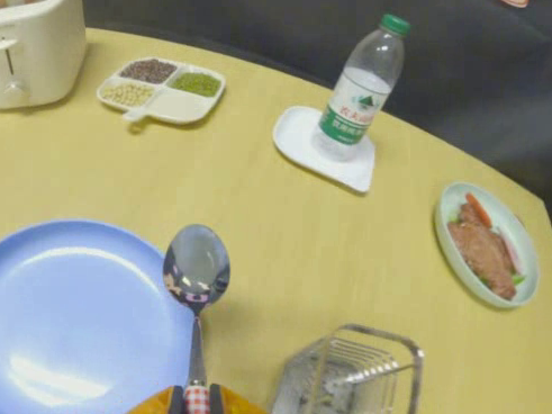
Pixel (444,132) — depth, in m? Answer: 0.657
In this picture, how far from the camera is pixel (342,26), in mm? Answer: 576
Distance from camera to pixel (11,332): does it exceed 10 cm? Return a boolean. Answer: true
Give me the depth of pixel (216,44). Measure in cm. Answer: 66.7
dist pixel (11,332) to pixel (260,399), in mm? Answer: 219
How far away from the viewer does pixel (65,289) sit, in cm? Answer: 26.6
